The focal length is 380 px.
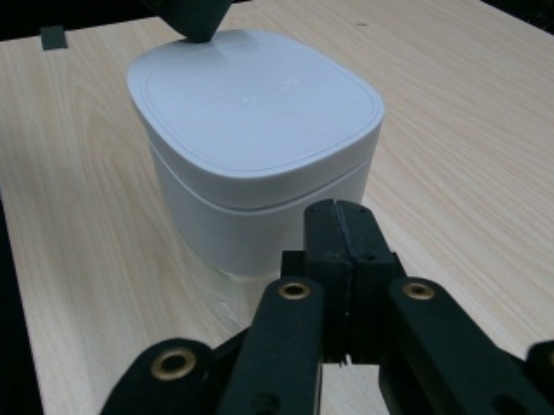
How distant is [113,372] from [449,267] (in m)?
0.188

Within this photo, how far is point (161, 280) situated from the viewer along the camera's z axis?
209mm

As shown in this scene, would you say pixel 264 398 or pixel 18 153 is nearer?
pixel 264 398

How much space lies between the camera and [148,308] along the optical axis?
0.653ft

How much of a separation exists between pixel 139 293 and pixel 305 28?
1.126 ft

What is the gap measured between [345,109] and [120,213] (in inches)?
6.68

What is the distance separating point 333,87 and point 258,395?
11.2 centimetres

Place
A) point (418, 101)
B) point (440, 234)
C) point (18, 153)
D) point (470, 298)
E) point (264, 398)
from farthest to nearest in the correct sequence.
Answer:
point (418, 101) → point (18, 153) → point (440, 234) → point (470, 298) → point (264, 398)

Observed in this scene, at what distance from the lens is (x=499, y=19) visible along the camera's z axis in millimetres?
466

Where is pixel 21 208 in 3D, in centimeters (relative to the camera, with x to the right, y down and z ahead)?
(-15.6, 0.1, 24.0)

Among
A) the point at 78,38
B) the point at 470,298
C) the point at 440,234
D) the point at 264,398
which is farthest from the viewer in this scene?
the point at 78,38

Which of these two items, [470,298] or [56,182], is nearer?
[470,298]

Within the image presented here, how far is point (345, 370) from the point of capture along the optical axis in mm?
180

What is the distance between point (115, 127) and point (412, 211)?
22.8 centimetres

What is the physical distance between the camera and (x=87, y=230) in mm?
230

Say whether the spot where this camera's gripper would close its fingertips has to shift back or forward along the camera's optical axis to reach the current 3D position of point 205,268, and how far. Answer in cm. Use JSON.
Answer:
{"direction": "forward", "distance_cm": 10.4}

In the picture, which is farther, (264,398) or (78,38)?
(78,38)

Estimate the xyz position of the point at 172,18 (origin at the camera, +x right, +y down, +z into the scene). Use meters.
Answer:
(-0.038, -0.068, 0.138)

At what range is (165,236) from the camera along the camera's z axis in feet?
0.750

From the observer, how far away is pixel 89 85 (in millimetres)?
329

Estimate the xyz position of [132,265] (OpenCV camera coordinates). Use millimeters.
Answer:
(-80, 32, 216)

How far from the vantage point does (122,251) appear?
222 millimetres

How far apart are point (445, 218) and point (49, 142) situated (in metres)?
0.284

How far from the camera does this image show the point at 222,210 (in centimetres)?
11.4

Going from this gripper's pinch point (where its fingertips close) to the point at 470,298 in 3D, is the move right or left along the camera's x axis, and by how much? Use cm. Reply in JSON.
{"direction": "right", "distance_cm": 9.3}

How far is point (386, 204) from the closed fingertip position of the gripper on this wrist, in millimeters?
150

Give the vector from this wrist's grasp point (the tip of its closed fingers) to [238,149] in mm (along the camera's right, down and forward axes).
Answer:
(-28, -23, -1)
